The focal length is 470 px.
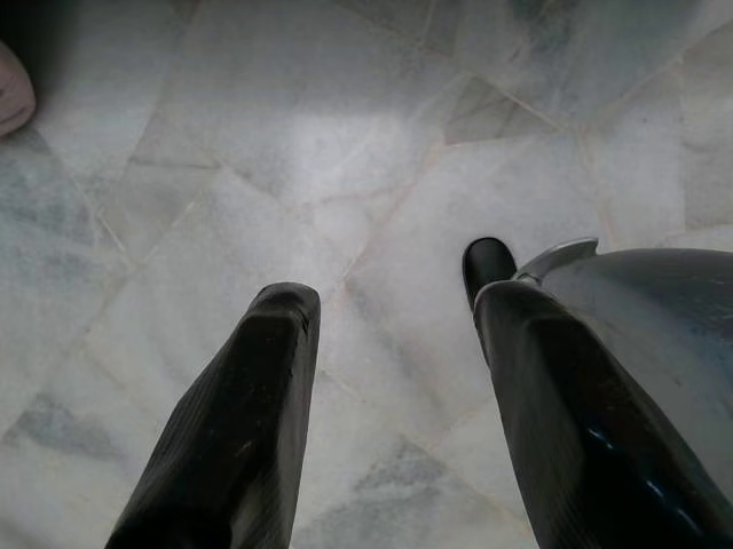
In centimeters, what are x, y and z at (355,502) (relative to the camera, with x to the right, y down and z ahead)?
(-2.2, 33.9, 67.3)

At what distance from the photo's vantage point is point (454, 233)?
62.6 cm

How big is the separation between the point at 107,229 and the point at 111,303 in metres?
0.114

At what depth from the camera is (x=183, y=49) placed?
2.199 ft

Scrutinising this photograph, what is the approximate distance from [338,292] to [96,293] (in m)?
0.381

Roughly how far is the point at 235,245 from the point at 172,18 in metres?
0.343

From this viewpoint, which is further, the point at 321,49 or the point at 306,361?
the point at 321,49

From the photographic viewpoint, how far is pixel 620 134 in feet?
1.947

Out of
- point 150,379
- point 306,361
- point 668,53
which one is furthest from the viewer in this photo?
point 150,379

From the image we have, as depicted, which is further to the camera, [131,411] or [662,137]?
[131,411]

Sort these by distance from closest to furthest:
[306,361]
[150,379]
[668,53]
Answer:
[306,361] → [668,53] → [150,379]

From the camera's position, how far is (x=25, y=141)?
71.8 cm

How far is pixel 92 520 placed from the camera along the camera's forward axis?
736 millimetres

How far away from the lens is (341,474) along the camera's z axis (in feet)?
2.208

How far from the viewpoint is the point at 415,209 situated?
2.073 feet

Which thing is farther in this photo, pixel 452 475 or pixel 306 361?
pixel 452 475

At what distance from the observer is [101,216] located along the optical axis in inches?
27.65

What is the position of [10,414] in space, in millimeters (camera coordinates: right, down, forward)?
(-584, 234, 746)

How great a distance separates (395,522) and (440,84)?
2.032 ft

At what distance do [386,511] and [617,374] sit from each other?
69.1 centimetres

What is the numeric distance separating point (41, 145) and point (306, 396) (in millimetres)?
833

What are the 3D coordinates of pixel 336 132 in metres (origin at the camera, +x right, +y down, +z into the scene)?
(-0.048, -0.193, 0.642)

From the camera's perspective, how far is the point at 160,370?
2.287 feet
